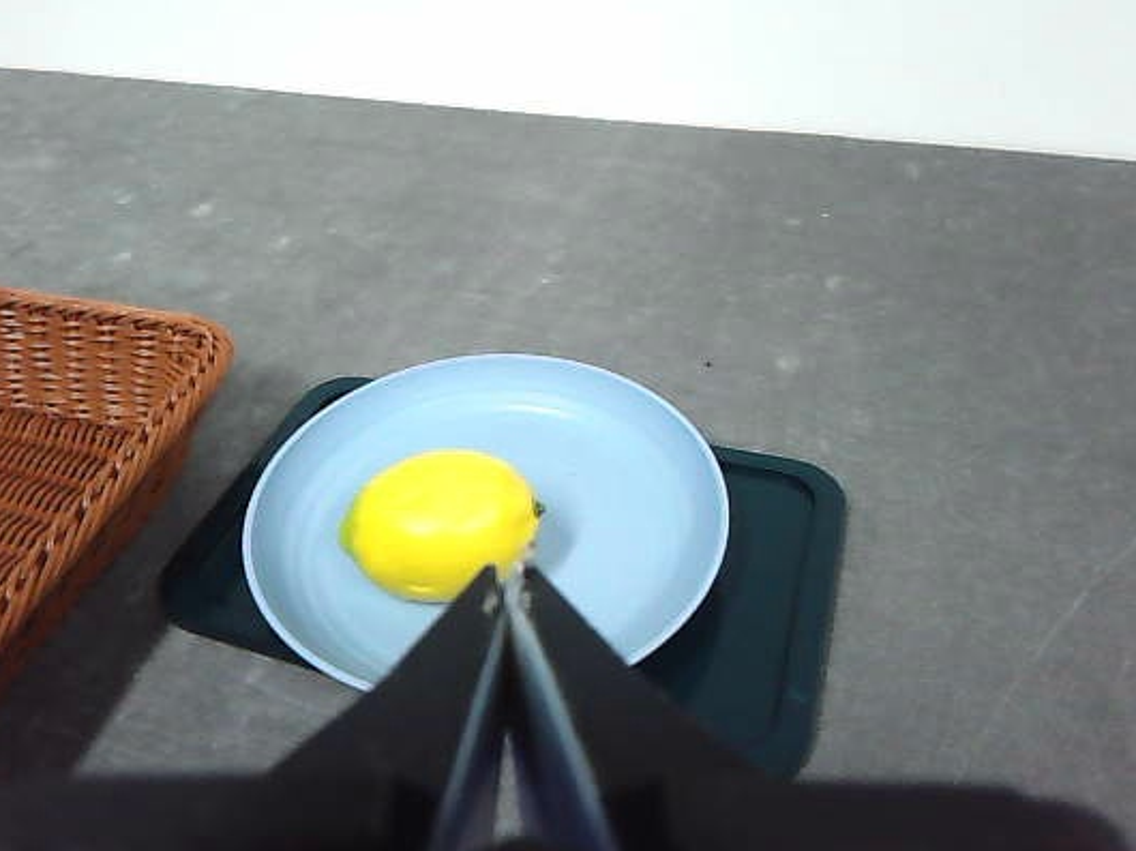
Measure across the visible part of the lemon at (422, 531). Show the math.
Actual span ≈ 7.2 cm
Edge pixels: (359, 563), (525, 480)
Span in pixels = √((525 − 359)² + (563 − 480)²) = 186 px
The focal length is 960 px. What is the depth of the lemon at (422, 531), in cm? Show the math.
Depth = focal length × actual span / span in pixels = 960 × 7.2 / 186 = 37.2 cm
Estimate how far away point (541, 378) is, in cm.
47.0
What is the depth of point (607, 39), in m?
0.727
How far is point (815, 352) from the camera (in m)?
0.518
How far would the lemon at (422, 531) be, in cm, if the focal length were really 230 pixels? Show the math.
Depth = focal length × actual span / span in pixels = 230 × 7.2 / 186 = 8.9 cm
